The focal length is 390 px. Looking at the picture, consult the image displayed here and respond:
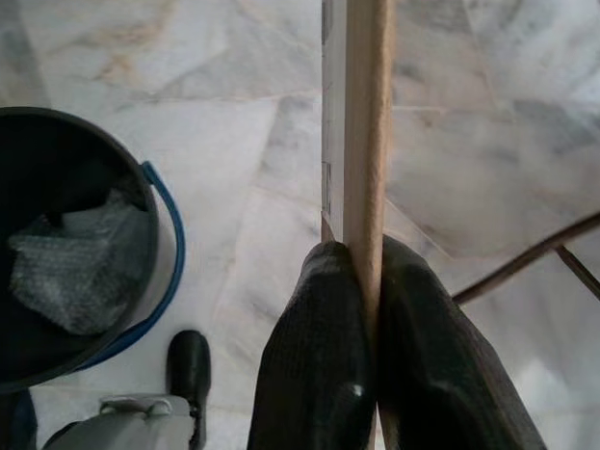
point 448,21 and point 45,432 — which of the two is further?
point 448,21

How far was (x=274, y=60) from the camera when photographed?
2.462 ft

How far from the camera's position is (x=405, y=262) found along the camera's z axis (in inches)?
2.77

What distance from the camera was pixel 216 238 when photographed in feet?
2.203

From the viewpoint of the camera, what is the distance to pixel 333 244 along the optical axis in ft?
0.258

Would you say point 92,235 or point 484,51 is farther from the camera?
point 484,51

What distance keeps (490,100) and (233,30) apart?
55.0 centimetres

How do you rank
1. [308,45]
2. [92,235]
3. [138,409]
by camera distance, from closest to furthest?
[138,409]
[92,235]
[308,45]

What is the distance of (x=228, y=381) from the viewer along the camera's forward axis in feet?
2.073

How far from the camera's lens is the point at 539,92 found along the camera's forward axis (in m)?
0.841

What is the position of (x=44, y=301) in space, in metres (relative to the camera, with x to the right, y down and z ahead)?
(-0.358, 0.107, 0.544)

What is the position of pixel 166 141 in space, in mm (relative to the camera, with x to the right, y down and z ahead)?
(-238, -149, 694)

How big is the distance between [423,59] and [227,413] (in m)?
0.771

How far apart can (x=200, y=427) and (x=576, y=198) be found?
854 mm

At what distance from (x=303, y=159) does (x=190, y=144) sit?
20.6 centimetres

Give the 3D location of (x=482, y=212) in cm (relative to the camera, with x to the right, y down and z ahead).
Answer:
(36.5, -2.5, 78.1)

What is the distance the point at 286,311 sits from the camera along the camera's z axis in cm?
6.5

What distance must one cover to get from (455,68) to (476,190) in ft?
0.864

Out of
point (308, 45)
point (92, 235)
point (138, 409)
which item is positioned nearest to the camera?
point (138, 409)

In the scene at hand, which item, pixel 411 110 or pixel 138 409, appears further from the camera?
pixel 411 110

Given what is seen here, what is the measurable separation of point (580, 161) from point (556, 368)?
0.443m

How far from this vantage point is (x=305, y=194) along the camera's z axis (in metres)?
0.706

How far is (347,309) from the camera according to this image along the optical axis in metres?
0.061
